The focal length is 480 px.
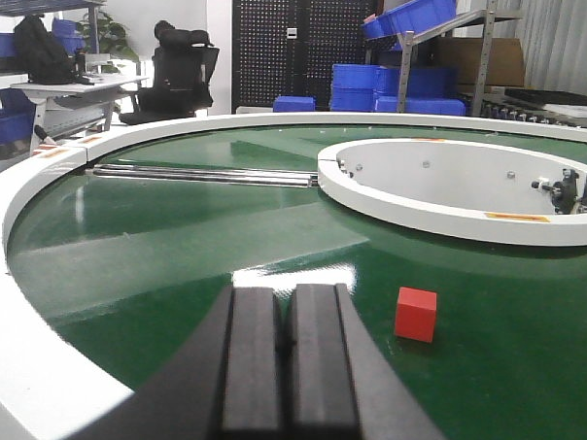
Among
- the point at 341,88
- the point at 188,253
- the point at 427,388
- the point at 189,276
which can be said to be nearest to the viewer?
the point at 427,388

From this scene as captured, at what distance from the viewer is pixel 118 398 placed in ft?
1.023

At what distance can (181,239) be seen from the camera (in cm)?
65.7

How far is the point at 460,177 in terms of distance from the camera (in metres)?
1.234

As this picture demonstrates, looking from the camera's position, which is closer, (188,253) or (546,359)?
(546,359)

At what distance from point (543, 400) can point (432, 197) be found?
906 mm

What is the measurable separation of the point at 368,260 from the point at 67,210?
46.9 centimetres

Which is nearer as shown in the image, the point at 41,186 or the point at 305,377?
the point at 305,377

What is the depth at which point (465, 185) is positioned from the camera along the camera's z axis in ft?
4.030

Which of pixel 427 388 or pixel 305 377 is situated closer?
pixel 305 377

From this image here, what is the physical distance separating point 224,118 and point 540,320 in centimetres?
120.5

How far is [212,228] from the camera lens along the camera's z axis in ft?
2.289

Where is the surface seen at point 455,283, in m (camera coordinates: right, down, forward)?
(0.188, 0.073, 0.570)

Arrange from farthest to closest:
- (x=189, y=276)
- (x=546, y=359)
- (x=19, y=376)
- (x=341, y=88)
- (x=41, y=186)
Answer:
(x=341, y=88) → (x=41, y=186) → (x=189, y=276) → (x=546, y=359) → (x=19, y=376)

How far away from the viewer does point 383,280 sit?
0.568 meters

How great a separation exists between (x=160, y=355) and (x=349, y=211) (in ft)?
1.483

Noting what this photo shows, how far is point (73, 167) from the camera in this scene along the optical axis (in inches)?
36.36

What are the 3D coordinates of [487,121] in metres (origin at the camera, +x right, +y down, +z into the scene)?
(0.676, -0.343, 1.684)

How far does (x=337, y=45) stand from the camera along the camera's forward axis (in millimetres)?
4445

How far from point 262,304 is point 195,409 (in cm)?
3.2

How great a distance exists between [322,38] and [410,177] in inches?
139.89

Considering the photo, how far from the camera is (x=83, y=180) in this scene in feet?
2.950

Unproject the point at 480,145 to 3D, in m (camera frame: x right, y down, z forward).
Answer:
(0.470, -0.189, 1.215)
